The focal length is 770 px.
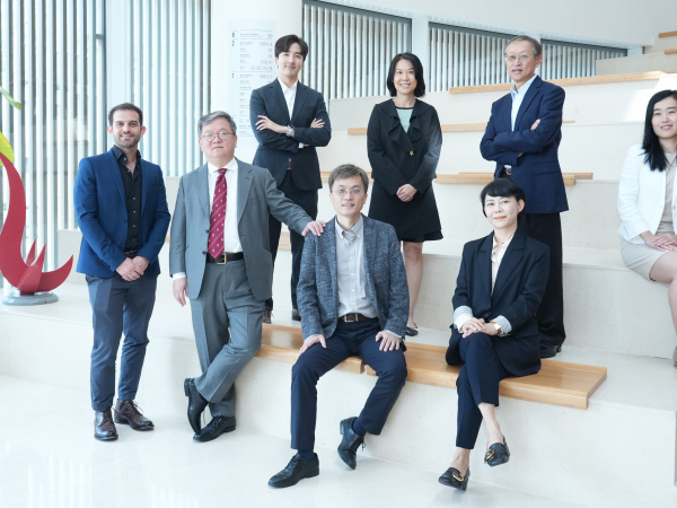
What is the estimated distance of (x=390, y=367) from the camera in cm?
270

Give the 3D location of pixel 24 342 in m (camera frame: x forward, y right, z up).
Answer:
(3.88, -1.58, -0.45)

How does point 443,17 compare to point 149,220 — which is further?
point 443,17

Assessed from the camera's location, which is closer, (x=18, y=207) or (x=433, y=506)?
(x=433, y=506)

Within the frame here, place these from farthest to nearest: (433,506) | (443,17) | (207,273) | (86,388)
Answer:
(443,17), (86,388), (207,273), (433,506)

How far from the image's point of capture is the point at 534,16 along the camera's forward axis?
262 inches

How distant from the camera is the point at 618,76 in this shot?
196 inches

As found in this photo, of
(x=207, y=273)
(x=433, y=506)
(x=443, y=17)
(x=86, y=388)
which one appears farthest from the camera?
(x=443, y=17)

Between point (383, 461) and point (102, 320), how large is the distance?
123 cm

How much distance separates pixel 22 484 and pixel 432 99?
3.91 metres

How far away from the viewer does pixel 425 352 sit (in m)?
3.02

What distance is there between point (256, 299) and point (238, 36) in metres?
2.11

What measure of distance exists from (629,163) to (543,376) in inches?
38.5

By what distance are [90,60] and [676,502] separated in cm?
439

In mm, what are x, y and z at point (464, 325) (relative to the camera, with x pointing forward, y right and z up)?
(2638, 427, -243)

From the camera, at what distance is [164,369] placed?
3.44 metres

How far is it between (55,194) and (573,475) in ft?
12.4

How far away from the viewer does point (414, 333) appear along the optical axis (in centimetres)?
343

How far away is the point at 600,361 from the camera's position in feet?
9.99

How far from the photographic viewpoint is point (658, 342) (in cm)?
314

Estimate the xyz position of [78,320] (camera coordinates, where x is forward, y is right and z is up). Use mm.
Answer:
(3745, -1264, -321)

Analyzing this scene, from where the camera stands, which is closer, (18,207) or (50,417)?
(50,417)

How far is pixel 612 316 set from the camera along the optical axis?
325 centimetres
